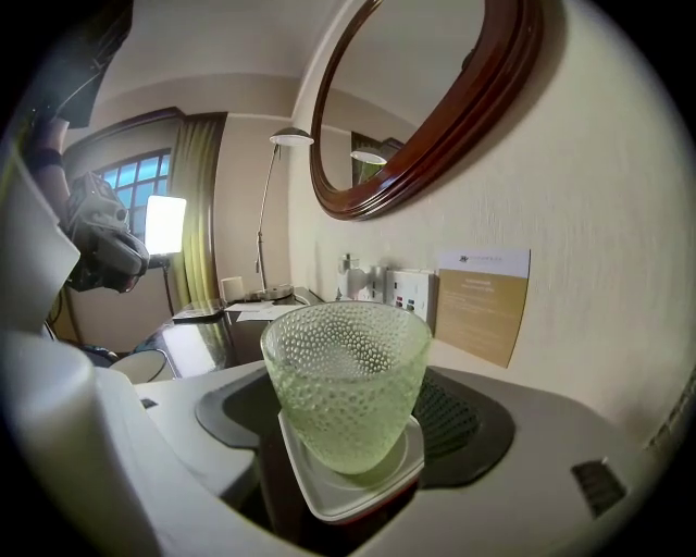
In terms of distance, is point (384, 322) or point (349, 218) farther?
point (349, 218)

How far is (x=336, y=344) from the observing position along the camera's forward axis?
0.098 meters

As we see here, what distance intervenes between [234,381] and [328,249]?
487 millimetres

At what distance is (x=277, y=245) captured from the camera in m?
1.273

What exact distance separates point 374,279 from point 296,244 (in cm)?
86.1

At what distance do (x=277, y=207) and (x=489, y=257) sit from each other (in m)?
1.447

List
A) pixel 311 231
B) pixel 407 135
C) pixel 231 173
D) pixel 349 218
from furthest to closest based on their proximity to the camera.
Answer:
pixel 231 173 → pixel 311 231 → pixel 349 218 → pixel 407 135

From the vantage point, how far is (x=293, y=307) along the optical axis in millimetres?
512

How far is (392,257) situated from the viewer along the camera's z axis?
26.7 centimetres

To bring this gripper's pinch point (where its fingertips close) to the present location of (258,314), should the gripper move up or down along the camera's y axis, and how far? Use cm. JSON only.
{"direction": "down", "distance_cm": 4.6}

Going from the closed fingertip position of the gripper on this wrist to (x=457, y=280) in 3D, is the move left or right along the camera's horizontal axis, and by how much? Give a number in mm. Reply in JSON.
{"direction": "right", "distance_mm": 130}

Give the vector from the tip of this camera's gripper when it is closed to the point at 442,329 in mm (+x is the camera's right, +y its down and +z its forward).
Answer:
(125, 8, 85)

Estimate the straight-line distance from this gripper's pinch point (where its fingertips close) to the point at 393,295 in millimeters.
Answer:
178

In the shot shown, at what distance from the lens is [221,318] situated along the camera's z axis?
0.417 m

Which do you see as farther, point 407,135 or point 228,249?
point 228,249

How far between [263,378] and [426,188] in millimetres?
253

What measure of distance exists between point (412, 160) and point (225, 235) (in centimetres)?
139.4

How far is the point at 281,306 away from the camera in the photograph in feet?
1.735

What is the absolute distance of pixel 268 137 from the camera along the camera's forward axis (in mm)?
1067

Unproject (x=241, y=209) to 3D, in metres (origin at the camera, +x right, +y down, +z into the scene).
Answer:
(-0.861, -0.574, 1.097)

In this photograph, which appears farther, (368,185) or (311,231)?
(311,231)

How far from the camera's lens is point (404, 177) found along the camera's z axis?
0.190m

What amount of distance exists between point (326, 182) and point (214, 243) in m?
1.128

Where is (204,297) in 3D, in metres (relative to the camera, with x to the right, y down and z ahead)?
(-1.156, 0.124, 1.045)

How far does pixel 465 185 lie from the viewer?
14.4cm

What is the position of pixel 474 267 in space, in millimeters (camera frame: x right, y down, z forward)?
(132, -16, 151)

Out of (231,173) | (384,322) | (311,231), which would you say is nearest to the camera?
(384,322)
